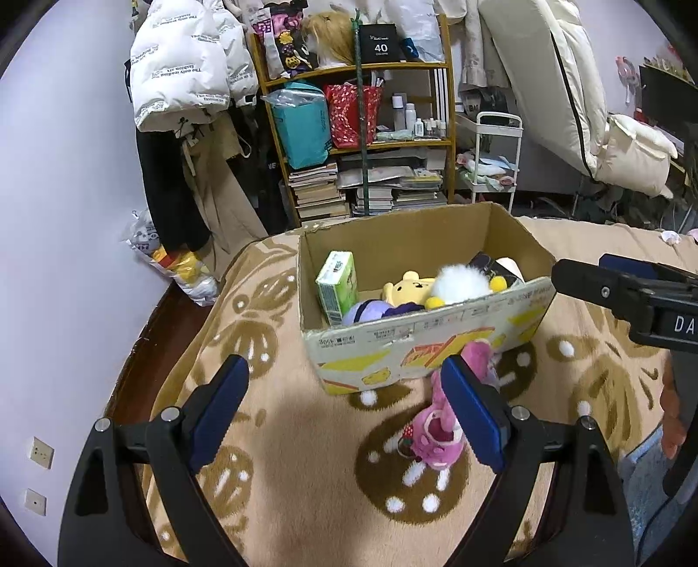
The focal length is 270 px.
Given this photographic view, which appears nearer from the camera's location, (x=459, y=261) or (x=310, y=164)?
(x=459, y=261)

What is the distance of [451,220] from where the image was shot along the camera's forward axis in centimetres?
29.9

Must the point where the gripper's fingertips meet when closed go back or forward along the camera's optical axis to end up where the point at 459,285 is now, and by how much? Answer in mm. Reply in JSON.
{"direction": "forward", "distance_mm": 71}

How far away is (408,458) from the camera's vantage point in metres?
0.201

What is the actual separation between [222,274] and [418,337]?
1.013 meters

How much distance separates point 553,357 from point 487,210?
0.657ft

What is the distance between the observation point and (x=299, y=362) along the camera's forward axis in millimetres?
304

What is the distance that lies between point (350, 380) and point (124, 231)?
0.990 meters

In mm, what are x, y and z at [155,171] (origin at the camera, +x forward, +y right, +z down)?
(659, -619, -367)

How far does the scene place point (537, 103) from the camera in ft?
2.057

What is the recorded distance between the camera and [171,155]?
666 mm

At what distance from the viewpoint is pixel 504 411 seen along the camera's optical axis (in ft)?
0.223

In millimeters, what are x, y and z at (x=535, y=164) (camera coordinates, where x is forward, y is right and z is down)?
(1105, 1058, -666)

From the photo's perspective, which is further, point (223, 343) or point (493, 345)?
point (223, 343)

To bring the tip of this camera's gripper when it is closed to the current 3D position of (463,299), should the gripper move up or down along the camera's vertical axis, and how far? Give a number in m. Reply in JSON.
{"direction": "up", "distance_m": 0.023}

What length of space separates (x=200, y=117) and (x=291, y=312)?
729 mm

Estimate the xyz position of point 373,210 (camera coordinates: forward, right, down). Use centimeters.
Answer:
(108.5, 11.8, -30.8)

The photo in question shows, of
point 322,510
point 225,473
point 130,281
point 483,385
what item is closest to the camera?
point 483,385

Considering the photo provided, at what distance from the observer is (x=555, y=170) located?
1.093 metres

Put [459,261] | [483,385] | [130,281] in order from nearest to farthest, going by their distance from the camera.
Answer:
[483,385]
[459,261]
[130,281]

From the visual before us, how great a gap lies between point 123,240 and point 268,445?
92.4 centimetres

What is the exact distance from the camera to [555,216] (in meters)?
1.030

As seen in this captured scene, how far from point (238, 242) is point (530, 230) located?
1001mm

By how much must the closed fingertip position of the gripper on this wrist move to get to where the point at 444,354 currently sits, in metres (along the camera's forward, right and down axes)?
(0.092, 0.088, 0.027)

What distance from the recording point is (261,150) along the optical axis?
977 millimetres

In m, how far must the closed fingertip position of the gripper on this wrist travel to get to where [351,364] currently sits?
0.083
